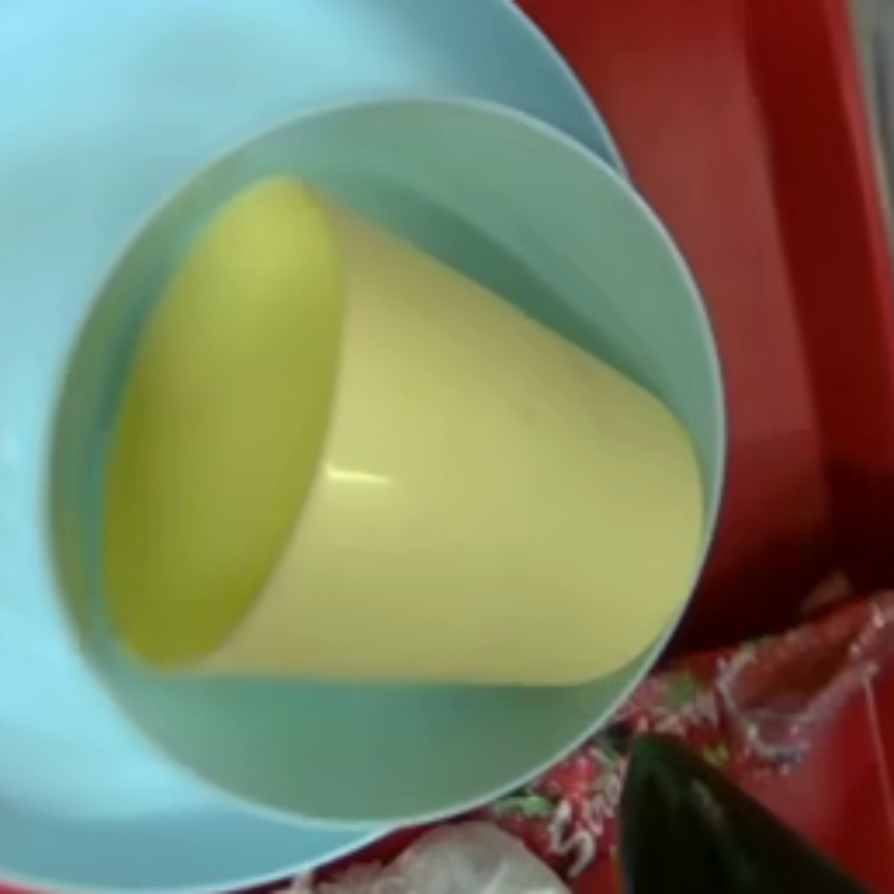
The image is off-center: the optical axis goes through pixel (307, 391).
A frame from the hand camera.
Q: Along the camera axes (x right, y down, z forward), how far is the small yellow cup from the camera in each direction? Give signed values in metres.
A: (0.014, 0.013, 0.152)
